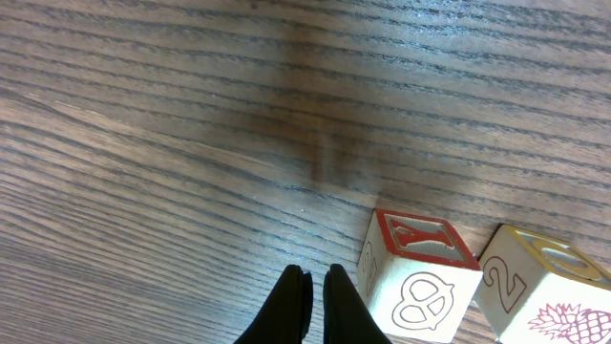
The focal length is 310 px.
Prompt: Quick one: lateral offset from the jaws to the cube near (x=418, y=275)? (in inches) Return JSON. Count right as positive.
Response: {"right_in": 1.4}

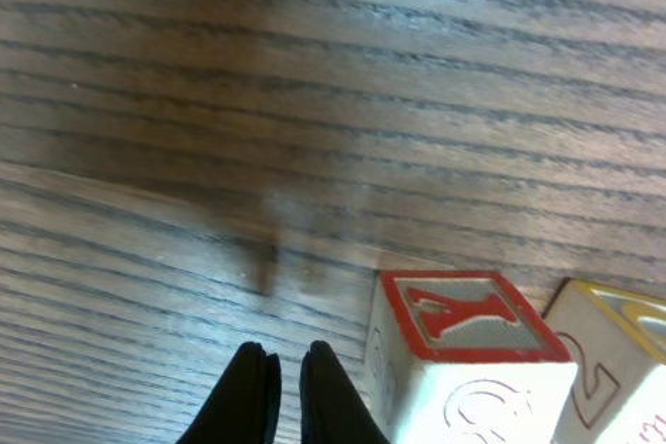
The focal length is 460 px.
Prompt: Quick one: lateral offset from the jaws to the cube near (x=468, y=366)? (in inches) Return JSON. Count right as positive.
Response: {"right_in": 1.4}

